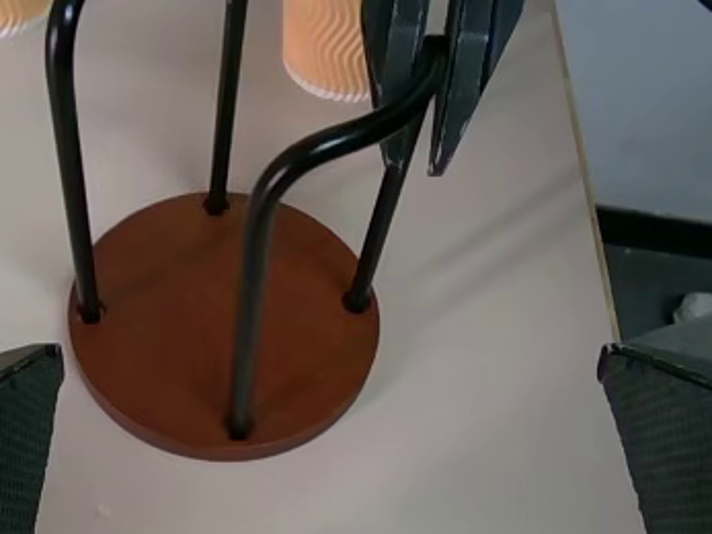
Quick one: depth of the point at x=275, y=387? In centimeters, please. 25.8 centimeters
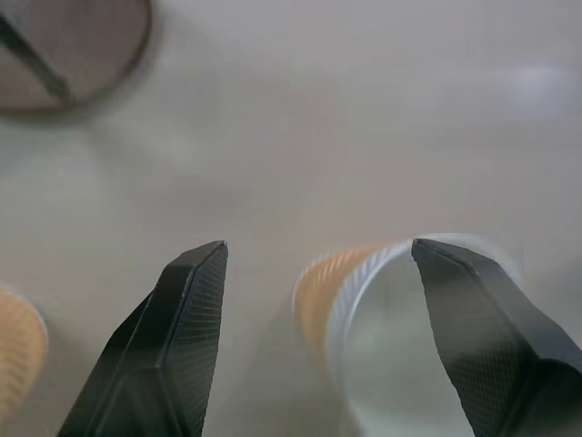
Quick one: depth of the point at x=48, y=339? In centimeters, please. 14.9 centimeters
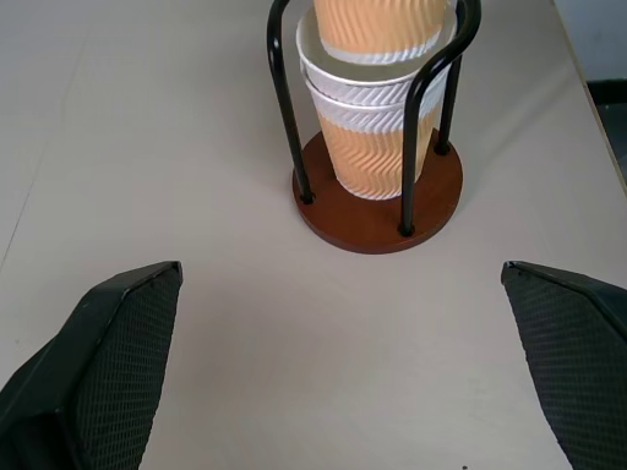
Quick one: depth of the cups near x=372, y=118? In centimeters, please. 21.9 centimeters
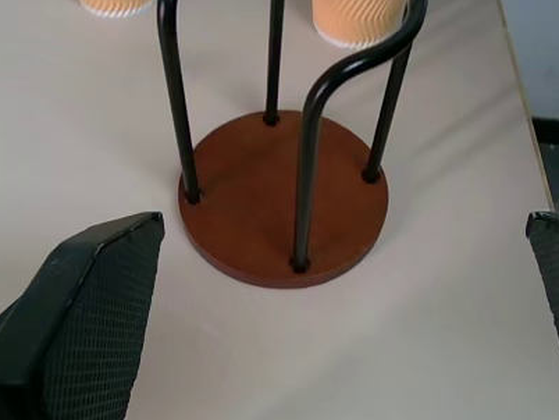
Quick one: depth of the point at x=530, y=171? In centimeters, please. 29.7 centimeters
